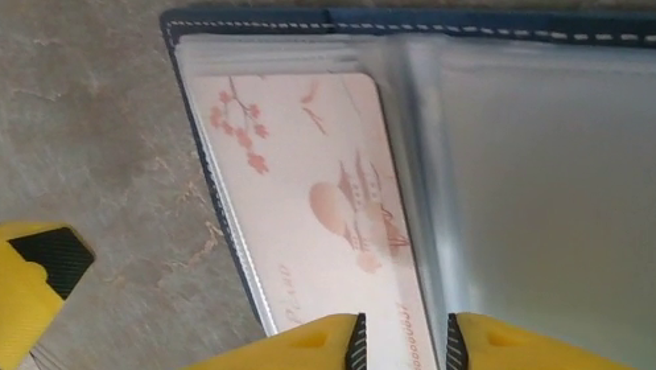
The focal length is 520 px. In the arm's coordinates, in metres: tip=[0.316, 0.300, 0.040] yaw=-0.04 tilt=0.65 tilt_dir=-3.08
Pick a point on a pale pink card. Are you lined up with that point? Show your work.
Pale pink card: at (298, 142)
Where the gripper would land, going straight down: (449, 289)
Error right in the picture: about -0.035 m
Error up in the picture: about 0.024 m
Picture right, in the arm's axes = (cos(yaw), sin(yaw)) = (cos(-0.04), sin(-0.04)) = (0.999, -0.040)
Picture up, in the arm's axes = (-sin(yaw), cos(yaw)) = (0.040, 0.999)
Move = error right * picture right + error up * picture up = -0.035 * (0.999, -0.040) + 0.024 * (0.040, 0.999) = (-0.034, 0.025) m
New position = tip + move = (0.316, 0.300) + (-0.034, 0.025) = (0.282, 0.325) m
Length of the move = sqrt((-0.034)^2 + 0.025^2) = 0.042 m
Lined up (within 0.02 m)? 0.042 >= 0.02, so no
